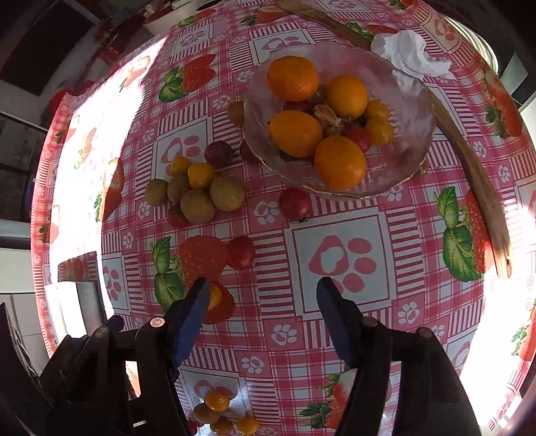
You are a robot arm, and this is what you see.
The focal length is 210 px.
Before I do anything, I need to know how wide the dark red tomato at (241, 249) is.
0.019 metres
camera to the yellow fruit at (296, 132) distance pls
0.119 metres
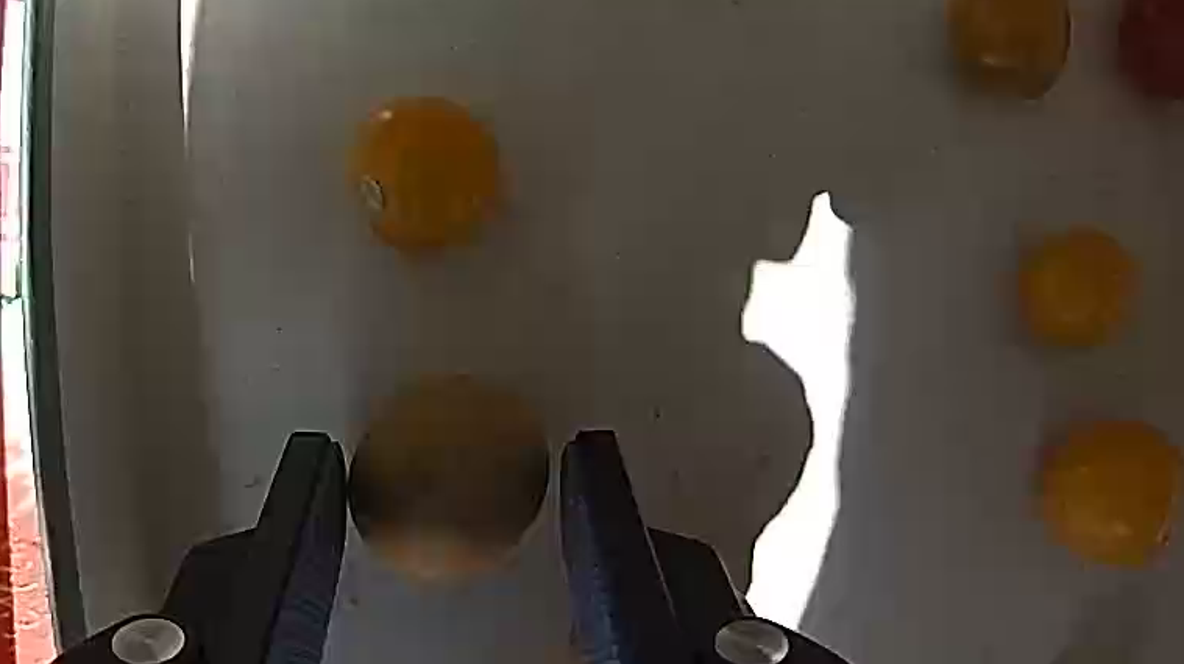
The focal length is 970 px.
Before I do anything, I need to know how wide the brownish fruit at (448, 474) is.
0.024 metres
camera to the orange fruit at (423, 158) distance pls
0.132 metres
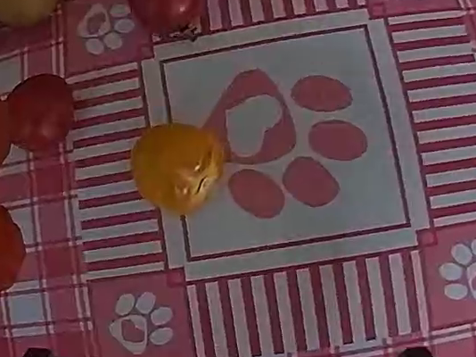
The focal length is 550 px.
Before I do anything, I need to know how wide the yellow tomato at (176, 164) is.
0.024 metres
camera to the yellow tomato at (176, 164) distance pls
0.140 metres
